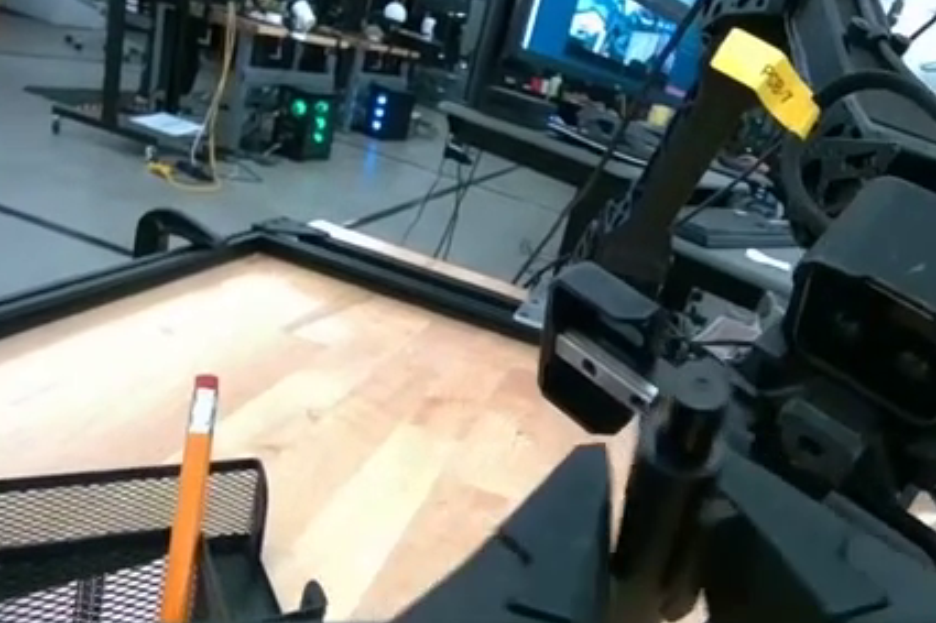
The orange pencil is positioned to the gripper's left.
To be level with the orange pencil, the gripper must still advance 82 mm.
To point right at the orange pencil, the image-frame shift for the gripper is down.
